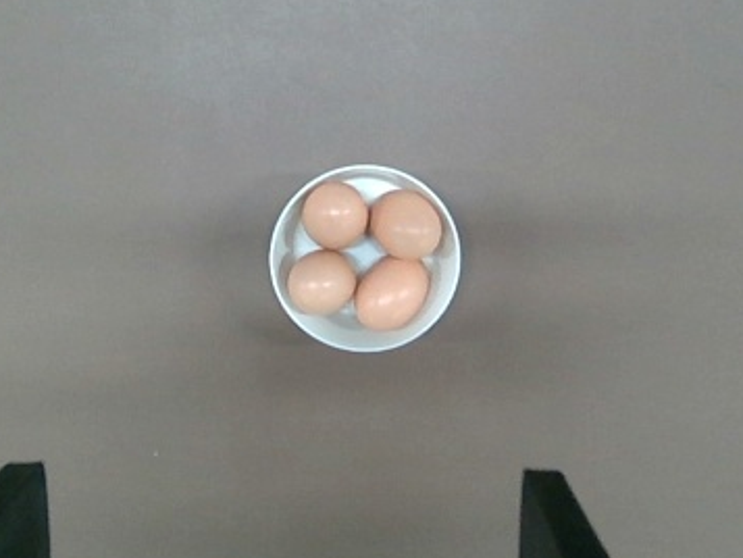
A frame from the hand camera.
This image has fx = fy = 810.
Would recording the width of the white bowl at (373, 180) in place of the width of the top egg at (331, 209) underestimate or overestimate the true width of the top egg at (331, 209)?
Overestimate.

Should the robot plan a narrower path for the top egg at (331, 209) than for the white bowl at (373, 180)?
Yes.

